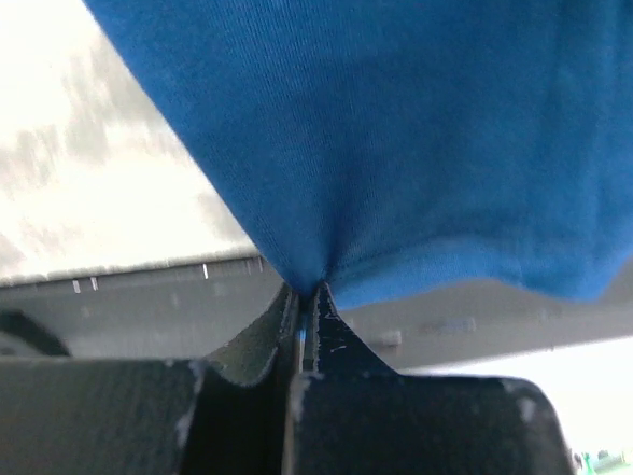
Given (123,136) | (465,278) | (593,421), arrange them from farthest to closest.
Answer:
(593,421) > (465,278) > (123,136)

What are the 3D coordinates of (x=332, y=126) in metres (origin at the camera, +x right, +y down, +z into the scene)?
(0.004, -0.029, 0.109)

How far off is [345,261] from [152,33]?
0.282 ft

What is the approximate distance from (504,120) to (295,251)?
0.233 ft

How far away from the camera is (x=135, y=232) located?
13.6cm

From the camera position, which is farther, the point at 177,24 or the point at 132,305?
the point at 132,305

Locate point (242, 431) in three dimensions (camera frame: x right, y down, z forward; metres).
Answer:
(-0.009, 0.024, 0.051)

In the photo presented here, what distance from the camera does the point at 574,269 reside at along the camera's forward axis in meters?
0.15

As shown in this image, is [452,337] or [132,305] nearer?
[132,305]

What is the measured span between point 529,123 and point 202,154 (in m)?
0.09

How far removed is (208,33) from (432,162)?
0.07 m

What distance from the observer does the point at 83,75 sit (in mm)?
95

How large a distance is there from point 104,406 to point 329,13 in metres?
0.08

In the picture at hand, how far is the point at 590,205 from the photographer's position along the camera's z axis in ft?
0.43

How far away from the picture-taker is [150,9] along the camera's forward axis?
3.26 inches

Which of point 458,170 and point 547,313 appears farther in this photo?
point 547,313

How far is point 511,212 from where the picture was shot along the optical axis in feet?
0.44

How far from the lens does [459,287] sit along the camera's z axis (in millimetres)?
176

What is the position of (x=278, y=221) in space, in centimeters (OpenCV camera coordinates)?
(-1.1, -0.5, 12.7)

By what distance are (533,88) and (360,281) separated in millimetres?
80

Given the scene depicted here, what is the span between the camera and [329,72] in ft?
0.32

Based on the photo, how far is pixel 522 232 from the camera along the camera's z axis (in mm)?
138

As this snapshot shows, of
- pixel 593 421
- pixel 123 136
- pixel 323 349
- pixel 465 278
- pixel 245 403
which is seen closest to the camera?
pixel 245 403
